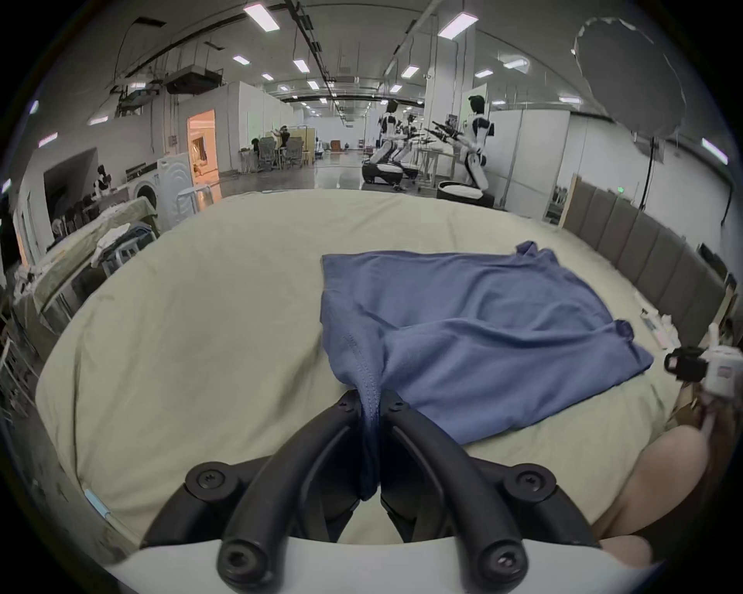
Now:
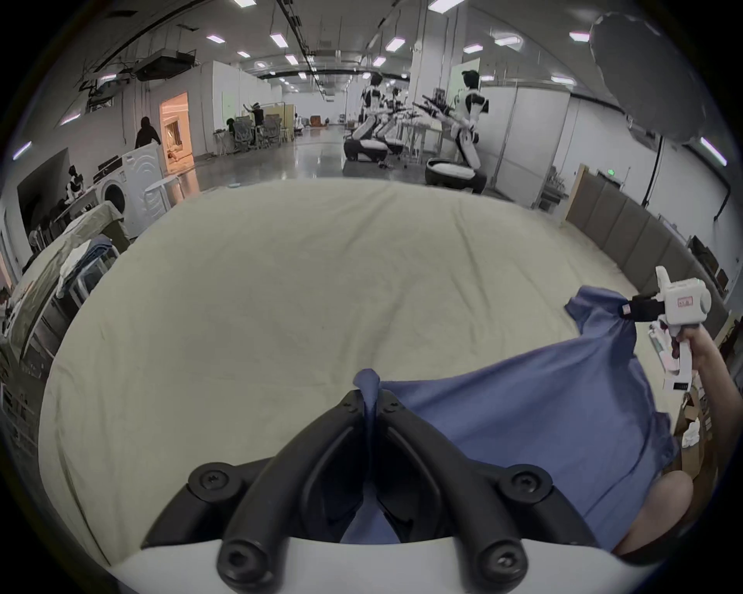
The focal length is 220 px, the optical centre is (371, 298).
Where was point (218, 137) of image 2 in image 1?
[242, 155]
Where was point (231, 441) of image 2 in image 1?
[261, 313]
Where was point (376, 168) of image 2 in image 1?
[392, 190]
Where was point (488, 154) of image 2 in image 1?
[497, 176]
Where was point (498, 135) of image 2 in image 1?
[507, 157]
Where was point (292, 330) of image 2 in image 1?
[315, 263]
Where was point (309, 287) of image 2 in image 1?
[328, 245]
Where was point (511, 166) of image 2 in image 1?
[518, 187]
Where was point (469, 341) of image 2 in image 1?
[442, 277]
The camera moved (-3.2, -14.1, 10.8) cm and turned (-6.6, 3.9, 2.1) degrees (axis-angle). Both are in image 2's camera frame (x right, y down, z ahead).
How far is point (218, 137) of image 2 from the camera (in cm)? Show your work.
Match in image 1: (242, 155)
Lens distortion: too large to triangulate
Depth by eye ≈ 408.9 cm
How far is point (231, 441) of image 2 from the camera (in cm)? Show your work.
Match in image 1: (261, 313)
Lens distortion: too large to triangulate
Depth by eye ≈ 15.2 cm
